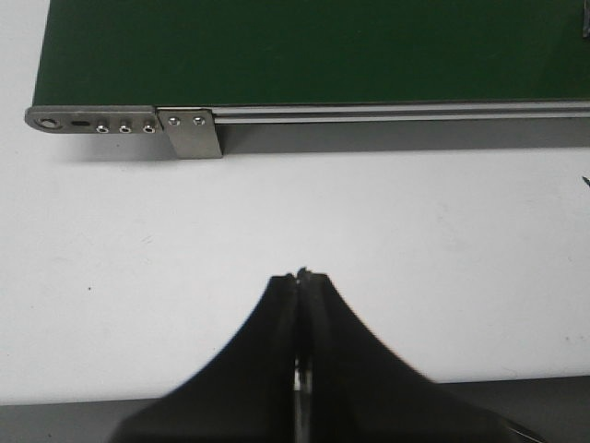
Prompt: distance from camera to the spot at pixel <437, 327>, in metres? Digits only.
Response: 0.313

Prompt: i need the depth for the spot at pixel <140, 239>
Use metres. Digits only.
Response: 0.327

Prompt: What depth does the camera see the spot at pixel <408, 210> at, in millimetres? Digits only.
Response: 341

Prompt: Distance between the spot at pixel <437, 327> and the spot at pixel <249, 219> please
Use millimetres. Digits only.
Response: 153

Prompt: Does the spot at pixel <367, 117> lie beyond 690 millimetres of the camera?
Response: no

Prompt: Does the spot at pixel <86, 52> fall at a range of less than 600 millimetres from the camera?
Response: yes

